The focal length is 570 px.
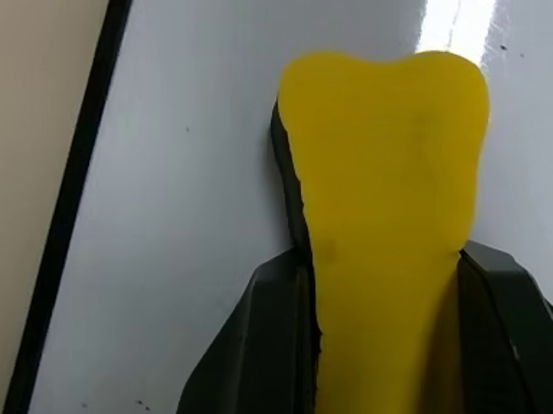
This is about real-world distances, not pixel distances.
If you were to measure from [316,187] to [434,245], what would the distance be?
20 mm

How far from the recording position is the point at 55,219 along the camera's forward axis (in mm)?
104

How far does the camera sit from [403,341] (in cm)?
8.6

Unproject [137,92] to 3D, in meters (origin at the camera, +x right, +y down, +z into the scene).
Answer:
(-0.025, -0.021, 0.106)

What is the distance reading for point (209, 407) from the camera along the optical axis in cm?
6.5

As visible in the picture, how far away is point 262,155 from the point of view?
0.11 meters

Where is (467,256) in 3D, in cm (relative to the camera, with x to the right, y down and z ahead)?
(3.0, 0.8, 8.8)

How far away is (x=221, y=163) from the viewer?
0.11 m

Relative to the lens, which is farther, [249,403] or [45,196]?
[45,196]

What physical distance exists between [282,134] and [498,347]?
0.05 m

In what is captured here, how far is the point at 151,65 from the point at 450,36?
6.0cm

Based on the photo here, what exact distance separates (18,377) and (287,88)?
6.8 cm

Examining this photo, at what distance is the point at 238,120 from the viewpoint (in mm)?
107

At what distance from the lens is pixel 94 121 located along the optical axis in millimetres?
105

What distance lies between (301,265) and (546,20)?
0.254 feet

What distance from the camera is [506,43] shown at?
116mm

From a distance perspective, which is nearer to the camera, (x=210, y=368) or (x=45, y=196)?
(x=210, y=368)

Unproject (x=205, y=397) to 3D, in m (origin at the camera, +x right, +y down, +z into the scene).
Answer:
(-0.008, 0.022, 0.067)

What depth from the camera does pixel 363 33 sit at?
0.370 feet

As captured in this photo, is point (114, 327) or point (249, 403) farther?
point (114, 327)
